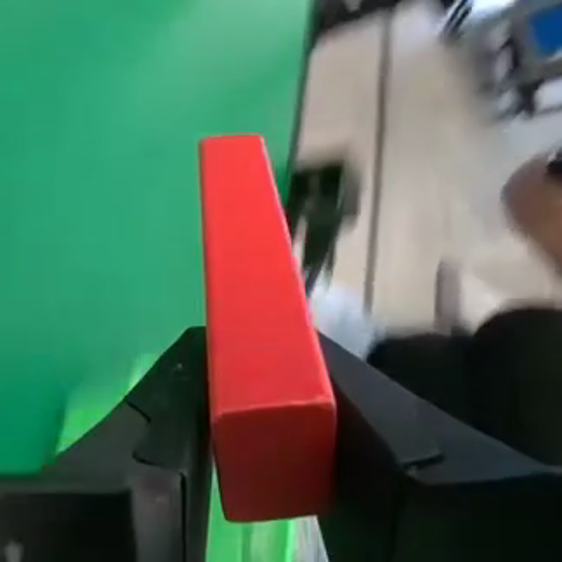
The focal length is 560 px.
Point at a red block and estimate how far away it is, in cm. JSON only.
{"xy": [273, 406], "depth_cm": 7.0}
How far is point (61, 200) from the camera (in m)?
0.260
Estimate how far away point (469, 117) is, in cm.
353.0
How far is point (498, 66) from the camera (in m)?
3.878
